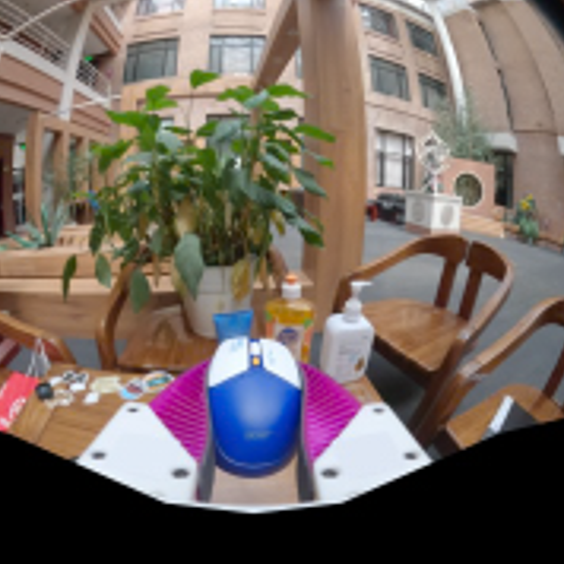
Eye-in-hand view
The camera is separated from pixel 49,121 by 3.19m.
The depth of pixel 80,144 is 4.77m.
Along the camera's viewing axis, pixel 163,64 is 5.08m out.
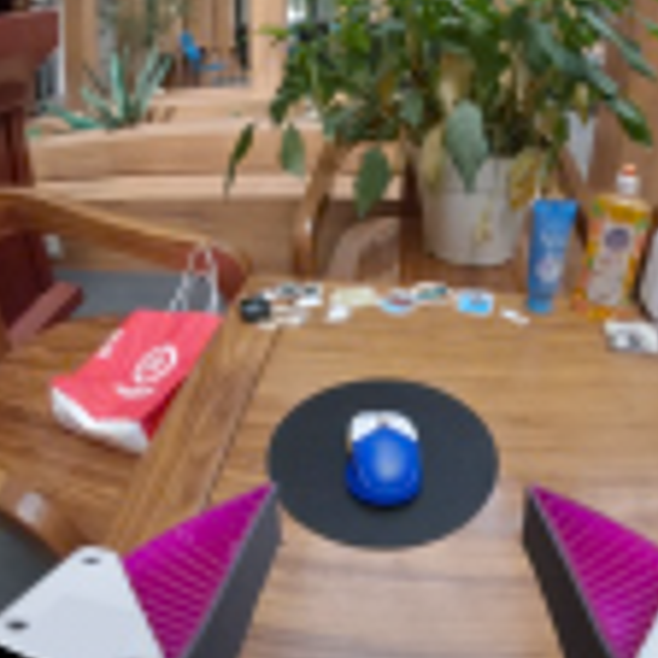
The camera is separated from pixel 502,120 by 0.96m.
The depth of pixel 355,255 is 1.22m.
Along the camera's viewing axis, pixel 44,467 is 0.67m out.
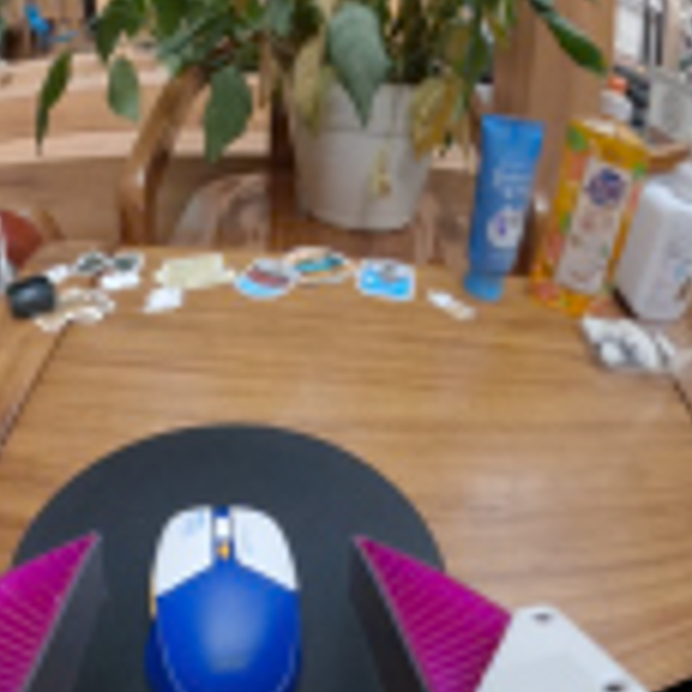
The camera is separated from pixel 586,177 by 0.39m.
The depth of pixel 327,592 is 0.23m.
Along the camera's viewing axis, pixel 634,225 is 0.46m out.
